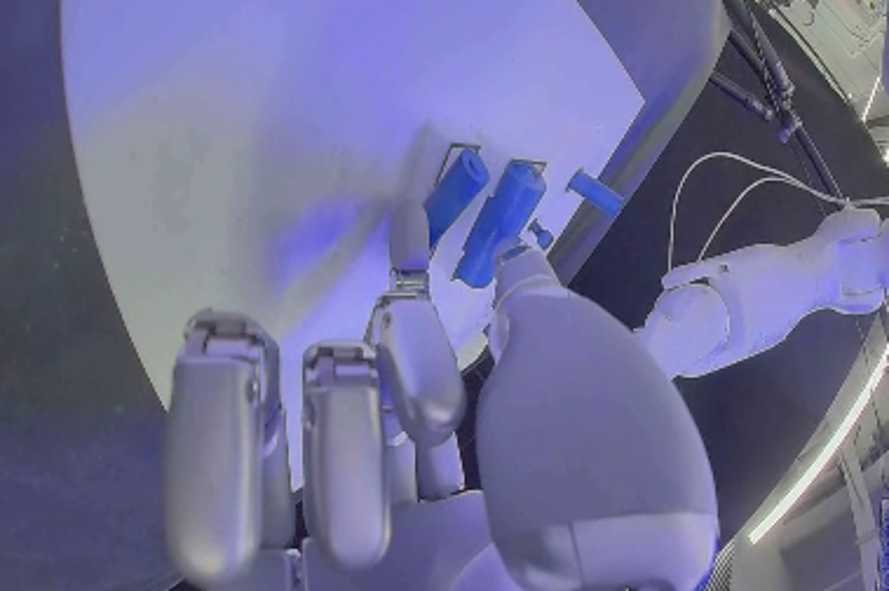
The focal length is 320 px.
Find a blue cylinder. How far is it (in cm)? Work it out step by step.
Location: (521, 184)
Edge pixels: (481, 213), (518, 235)
Size in the image = √((518 − 481)² + (235 − 213)²) = 43 px
Real size ≈ 2.0 cm
Distance from the camera = focal length × real size ÷ size in the image = 320 × 2.0 ÷ 43 = 14.9 cm
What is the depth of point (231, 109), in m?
0.06
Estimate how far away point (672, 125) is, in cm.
45.8
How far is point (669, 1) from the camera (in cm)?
16.6
